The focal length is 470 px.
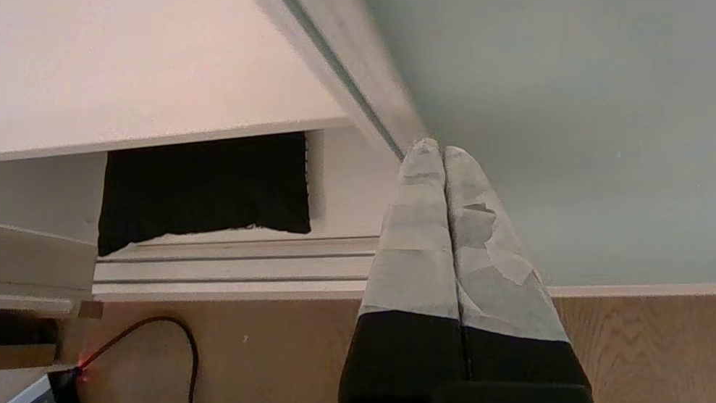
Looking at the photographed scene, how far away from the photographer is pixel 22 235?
0.85m

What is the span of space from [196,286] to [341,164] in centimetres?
36.1

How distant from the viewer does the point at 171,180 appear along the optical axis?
871 millimetres

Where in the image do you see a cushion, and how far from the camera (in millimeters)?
(203, 188), 844 millimeters

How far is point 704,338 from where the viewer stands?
2.305ft

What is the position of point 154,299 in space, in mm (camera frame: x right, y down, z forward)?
(-398, 192, 953)

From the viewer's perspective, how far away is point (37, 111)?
473 mm

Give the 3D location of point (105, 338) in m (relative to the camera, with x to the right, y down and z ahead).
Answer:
(-0.526, 0.286, 1.020)

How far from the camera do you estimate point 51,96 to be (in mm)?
472

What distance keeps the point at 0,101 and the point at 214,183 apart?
0.37 m

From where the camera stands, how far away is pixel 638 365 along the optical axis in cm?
72.1

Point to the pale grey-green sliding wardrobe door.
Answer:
(619,101)

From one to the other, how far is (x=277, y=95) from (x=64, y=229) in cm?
71.0

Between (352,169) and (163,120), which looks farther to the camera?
(352,169)

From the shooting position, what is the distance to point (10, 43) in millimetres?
509

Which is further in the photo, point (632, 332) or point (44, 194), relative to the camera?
point (44, 194)

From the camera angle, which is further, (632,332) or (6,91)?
(632,332)

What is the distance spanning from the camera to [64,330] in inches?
41.62

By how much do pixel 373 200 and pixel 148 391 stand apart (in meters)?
0.59
